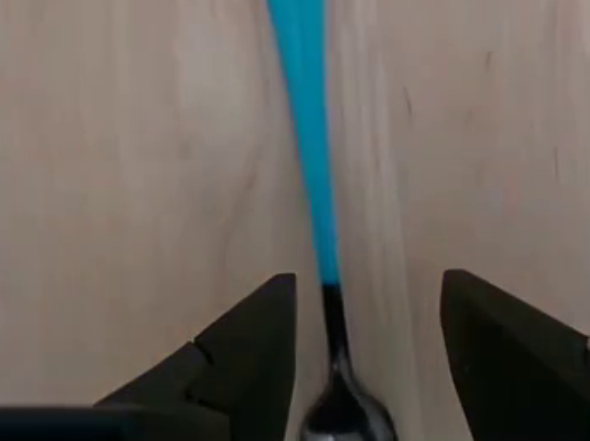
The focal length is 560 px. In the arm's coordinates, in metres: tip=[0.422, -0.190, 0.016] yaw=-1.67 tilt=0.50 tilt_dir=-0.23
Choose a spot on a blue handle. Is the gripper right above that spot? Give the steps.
Blue handle: pixel (298, 91)
Spot straight below the gripper: (360, 290)
Error right in the image ≈ -0.014 m
Error up in the image ≈ 0.043 m
Image right, in the arm's axes = (cos(yaw), sin(yaw)) = (cos(-1.67), sin(-1.67)) = (-0.099, -0.995)
Image up, in the arm's axes = (-sin(yaw), cos(yaw)) = (0.995, -0.099)
Move = error right × image right + error up × image up = -0.014 × (-0.099, -0.995) + 0.043 × (0.995, -0.099) = (0.044, 0.010) m
Target = tip + move = (0.422, -0.190) + (0.044, 0.010) = (0.466, -0.180) m
Length of the move = √(0.044² + 0.010²) = 0.045 m
Lined up (within 0.02 m)? 0.045 ≥ 0.02, so no
